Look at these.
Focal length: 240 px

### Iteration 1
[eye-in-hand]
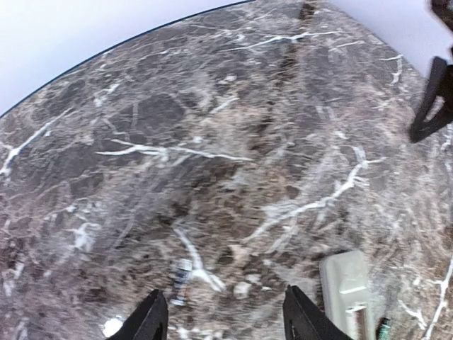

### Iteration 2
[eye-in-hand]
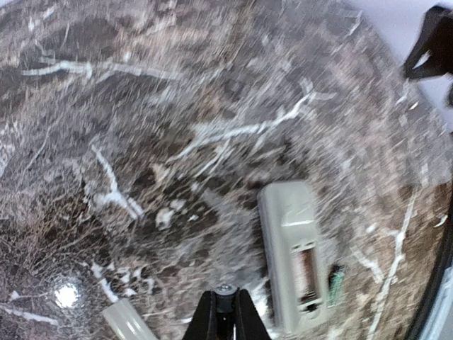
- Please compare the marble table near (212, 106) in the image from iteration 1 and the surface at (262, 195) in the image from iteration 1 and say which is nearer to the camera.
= surface at (262, 195) in the image from iteration 1
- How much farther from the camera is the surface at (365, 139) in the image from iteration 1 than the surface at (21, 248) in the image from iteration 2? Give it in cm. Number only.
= 15.4

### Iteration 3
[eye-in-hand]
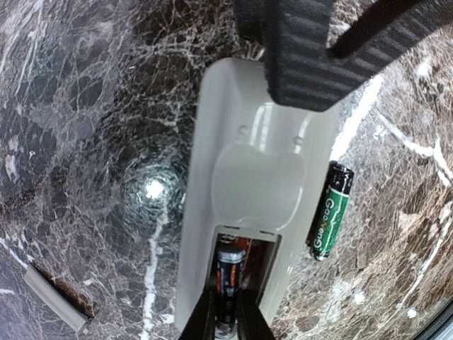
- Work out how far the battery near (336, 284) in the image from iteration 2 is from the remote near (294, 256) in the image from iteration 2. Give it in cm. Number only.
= 6.8

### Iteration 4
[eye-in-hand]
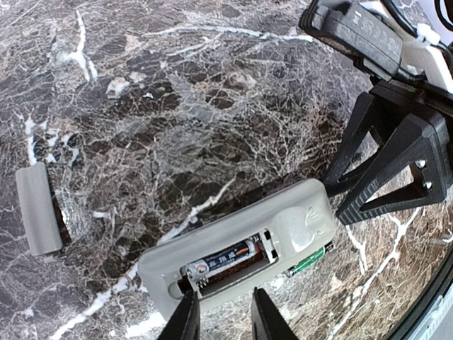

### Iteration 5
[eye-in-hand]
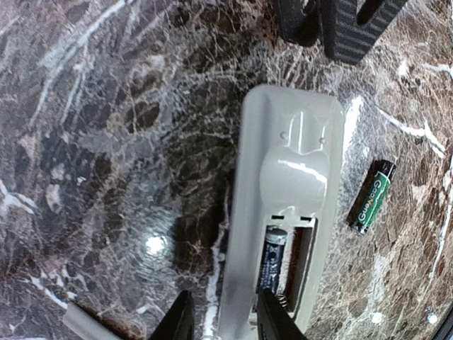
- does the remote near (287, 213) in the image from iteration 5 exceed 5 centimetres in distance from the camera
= yes

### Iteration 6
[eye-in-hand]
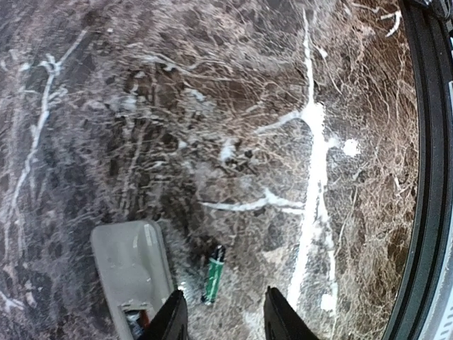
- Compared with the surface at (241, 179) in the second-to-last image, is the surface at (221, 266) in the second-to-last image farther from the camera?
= yes
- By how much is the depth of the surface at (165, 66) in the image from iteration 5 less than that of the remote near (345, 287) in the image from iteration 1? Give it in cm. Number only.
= 7.6
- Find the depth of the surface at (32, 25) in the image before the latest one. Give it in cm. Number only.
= 10.7
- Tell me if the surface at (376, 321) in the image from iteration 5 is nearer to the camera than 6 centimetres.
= no
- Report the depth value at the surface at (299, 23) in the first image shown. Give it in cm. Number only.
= 40.6
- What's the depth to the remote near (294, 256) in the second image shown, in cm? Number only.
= 17.9
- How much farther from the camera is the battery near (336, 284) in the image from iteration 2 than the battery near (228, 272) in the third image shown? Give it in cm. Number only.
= 11.0
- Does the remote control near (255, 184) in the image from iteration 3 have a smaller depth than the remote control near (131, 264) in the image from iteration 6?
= yes
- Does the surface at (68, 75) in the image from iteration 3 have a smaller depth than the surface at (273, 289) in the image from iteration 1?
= yes
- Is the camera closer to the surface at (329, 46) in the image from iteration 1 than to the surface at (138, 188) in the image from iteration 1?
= no
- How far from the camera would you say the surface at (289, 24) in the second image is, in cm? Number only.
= 30.8
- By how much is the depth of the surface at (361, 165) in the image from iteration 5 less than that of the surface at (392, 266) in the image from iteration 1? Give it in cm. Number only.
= 10.0
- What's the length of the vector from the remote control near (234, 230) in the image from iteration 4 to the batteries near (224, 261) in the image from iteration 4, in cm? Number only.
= 1.8
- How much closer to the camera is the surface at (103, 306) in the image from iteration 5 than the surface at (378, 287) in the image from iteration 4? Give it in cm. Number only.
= 6.6
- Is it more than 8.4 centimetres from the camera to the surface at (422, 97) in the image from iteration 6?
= yes
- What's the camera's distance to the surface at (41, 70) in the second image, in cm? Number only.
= 18.2
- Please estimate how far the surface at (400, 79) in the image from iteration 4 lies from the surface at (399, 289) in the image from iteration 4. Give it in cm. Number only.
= 22.3
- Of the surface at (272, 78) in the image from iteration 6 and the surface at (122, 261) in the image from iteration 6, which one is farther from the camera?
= surface at (272, 78) in the image from iteration 6
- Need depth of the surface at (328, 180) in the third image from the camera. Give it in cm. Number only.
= 9.9
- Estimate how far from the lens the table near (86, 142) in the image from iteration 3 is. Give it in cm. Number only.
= 9.8
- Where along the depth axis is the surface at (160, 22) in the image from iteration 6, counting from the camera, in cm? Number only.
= 17.2
